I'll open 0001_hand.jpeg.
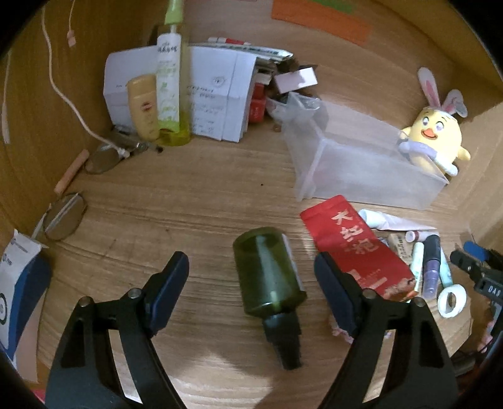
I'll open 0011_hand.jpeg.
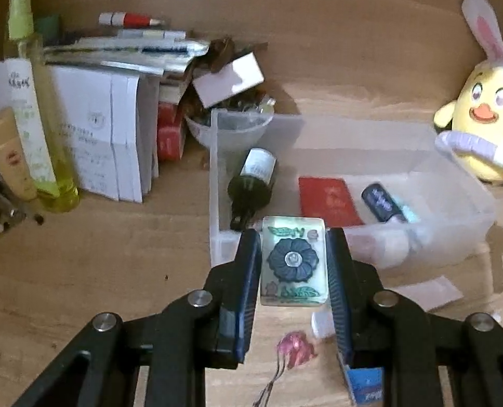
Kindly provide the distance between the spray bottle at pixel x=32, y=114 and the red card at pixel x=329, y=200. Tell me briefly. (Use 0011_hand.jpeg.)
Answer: Around 11.7 inches, point to point.
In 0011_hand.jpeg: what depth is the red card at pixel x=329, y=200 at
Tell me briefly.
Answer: Roughly 12.8 inches from the viewpoint.
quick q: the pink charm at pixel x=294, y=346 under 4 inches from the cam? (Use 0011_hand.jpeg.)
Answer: No.
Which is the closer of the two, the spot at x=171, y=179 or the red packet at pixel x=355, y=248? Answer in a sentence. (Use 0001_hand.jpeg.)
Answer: That would be the red packet at pixel x=355, y=248.
